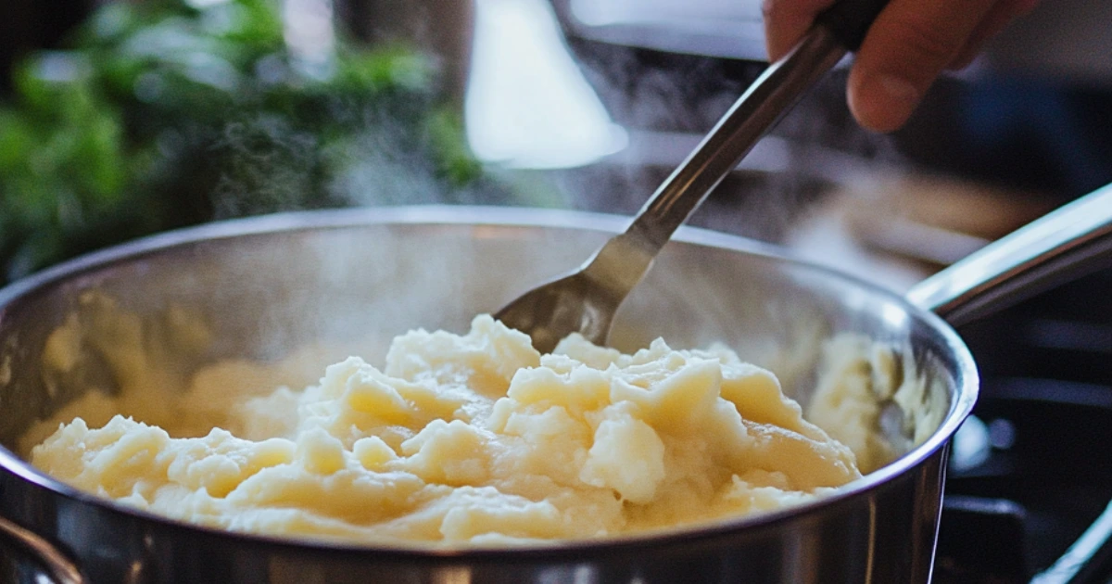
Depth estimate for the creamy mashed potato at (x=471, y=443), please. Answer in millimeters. 354 millimeters
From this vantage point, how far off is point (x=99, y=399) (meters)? 0.437 meters
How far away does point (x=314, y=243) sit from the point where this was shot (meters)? 0.471 meters
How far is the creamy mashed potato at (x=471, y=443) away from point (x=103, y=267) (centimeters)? 13.9 centimeters
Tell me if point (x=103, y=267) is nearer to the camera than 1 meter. yes
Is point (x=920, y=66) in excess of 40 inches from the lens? no
